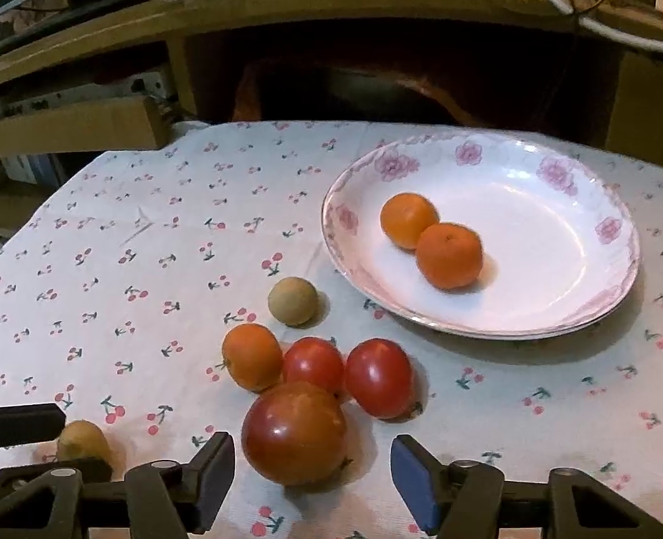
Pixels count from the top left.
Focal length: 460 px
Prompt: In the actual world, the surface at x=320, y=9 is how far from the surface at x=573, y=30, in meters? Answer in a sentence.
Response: The distance is about 0.197 m.

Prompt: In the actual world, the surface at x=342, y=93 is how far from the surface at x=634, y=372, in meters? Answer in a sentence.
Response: The distance is about 0.402 m.

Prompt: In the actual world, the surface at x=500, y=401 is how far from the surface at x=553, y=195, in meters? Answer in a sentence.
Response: The distance is about 0.153 m.

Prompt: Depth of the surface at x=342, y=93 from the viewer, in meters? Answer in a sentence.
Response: I'd say 0.481 m.

